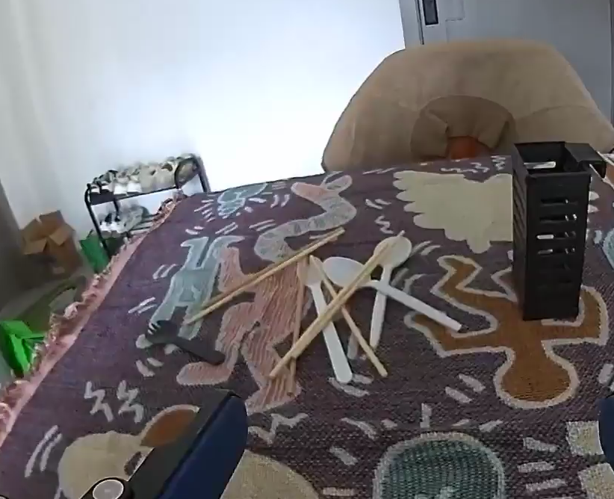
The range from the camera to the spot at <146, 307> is 49 cm.
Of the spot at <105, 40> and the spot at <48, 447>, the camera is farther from the spot at <105, 40>.
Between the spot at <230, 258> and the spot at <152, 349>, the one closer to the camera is the spot at <152, 349>.
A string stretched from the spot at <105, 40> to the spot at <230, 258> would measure 199 cm.
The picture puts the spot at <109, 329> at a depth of 47 cm.
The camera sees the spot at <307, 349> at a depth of 37 cm.
